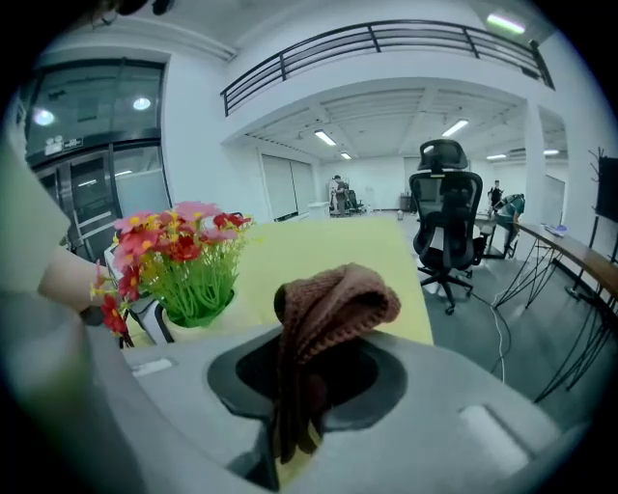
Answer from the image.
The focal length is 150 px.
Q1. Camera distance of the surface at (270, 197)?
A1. 4.14 meters.

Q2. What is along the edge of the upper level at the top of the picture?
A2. It is a dark railing.

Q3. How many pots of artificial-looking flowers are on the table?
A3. Just one.

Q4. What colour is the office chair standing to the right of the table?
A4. The office chair is black.

